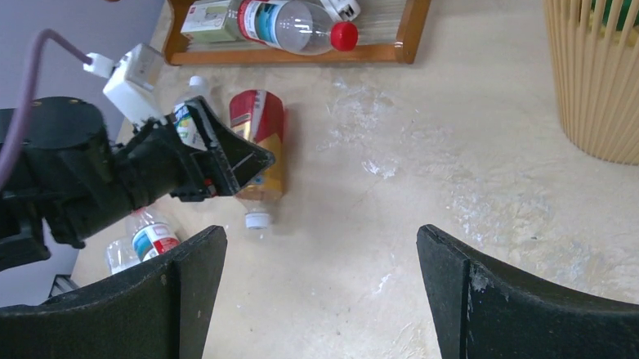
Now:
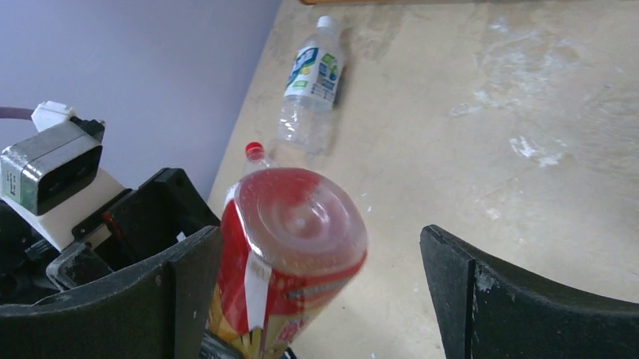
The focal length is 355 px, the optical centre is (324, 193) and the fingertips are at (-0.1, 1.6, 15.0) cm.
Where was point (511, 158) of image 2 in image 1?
[365, 175]
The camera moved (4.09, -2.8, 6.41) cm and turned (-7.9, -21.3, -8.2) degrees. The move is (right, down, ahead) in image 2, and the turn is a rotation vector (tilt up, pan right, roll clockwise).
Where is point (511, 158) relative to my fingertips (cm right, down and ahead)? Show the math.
Same point in image 1: (365, 175)
Lens distortion: small
Corrected for the turn = (365, 175) rotated by (7.9, 21.3, 8.2) degrees = (520, 137)
Shift in y = 137 - 158 = -21 px
Pixels from centre = 137 - 193 = -56 px
Depth = (focal length * move down - pixels from centre * move ahead) / shift = (355 * (-2.8) - (-56) * 6.41) / (-21) = (-994 - (-358.96)) / (-21) = -635.04 / (-21) = 30.2 cm
Right of the camera ~ 16.2 cm
Down from the camera ~ -3.0 cm
Offset = (right, down, depth) - fingertips = (16.2, -3.0, 30.2) - (-0.1, 1.6, 15.0) = (16.3, -4.6, 15.2) cm
If I closed now, would that point be between the fingertips? no
